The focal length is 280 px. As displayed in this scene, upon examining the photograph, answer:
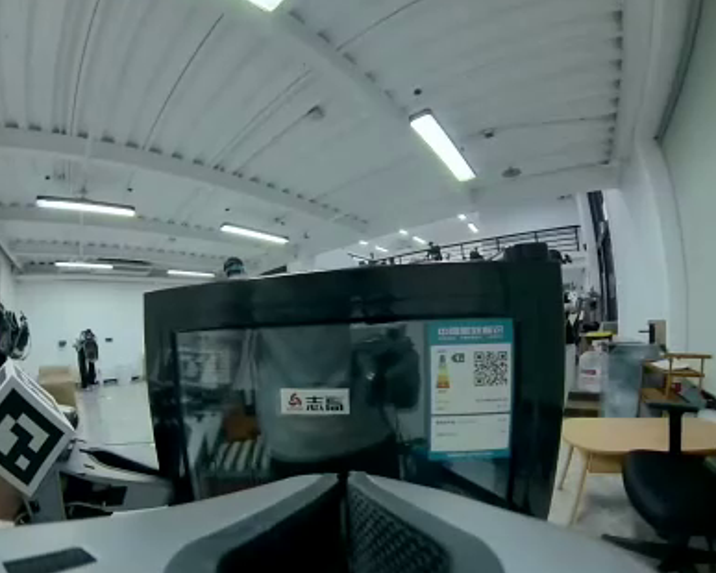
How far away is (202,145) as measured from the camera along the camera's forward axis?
2.491 m

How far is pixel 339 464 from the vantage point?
200 millimetres

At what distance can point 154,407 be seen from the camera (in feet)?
0.759

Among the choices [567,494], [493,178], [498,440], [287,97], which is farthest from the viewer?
[493,178]

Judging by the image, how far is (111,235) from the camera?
3.795 meters

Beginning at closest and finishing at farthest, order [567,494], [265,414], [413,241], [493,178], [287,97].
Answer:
[265,414] → [567,494] → [287,97] → [493,178] → [413,241]

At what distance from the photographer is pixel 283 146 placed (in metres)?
2.744

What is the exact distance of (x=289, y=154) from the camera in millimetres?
2874

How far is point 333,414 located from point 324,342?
2.36 inches

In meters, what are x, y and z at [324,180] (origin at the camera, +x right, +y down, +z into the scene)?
(-0.409, -1.340, 3.469)

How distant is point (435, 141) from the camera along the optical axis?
224.6cm

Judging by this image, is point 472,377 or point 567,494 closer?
point 472,377

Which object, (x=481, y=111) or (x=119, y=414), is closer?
(x=481, y=111)

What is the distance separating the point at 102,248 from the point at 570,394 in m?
7.459

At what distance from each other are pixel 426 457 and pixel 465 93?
2.710 m

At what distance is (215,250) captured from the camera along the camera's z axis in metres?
5.127

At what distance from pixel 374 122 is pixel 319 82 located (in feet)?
2.227

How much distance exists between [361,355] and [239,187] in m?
3.502

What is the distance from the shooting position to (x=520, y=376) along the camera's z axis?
191 millimetres

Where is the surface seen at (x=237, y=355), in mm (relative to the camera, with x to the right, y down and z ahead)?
(-106, 59, 227)

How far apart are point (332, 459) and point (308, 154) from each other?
3184 millimetres

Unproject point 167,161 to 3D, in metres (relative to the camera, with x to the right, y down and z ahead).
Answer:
(-1.931, -1.360, 2.509)

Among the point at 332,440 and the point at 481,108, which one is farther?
the point at 481,108
